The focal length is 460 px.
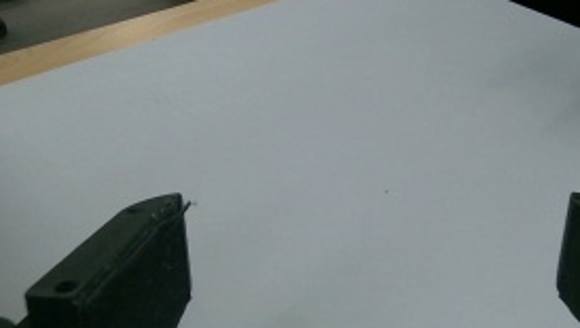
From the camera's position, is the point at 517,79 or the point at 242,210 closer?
the point at 242,210

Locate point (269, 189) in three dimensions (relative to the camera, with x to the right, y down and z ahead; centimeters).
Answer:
(-1.3, 1.8, 31.2)

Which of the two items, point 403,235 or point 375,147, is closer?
point 403,235

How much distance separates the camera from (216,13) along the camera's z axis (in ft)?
1.77

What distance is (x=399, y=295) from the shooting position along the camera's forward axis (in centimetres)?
25.1

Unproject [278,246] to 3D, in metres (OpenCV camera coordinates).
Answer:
(-0.007, 0.050, 0.276)

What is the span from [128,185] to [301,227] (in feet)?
0.40

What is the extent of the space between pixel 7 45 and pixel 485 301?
1774 millimetres

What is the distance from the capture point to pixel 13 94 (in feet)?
1.28

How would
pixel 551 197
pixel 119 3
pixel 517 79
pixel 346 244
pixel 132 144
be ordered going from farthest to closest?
pixel 119 3
pixel 517 79
pixel 132 144
pixel 551 197
pixel 346 244

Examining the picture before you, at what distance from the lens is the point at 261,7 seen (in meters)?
0.53

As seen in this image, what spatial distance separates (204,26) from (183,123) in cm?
16.7

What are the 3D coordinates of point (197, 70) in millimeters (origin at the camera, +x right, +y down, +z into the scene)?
(-81, -83, 425)

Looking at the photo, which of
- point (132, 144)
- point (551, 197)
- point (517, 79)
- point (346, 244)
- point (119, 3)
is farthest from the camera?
point (119, 3)

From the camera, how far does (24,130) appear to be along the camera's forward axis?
1.169 feet

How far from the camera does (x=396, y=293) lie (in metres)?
0.25

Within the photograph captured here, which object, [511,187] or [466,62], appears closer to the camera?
[511,187]

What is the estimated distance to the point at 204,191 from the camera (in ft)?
1.02

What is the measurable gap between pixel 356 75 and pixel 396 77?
1.48 inches

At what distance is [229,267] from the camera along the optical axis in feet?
0.87

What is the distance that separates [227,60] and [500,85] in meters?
0.26

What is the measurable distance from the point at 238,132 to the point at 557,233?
237 millimetres

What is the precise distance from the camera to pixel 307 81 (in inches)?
16.34
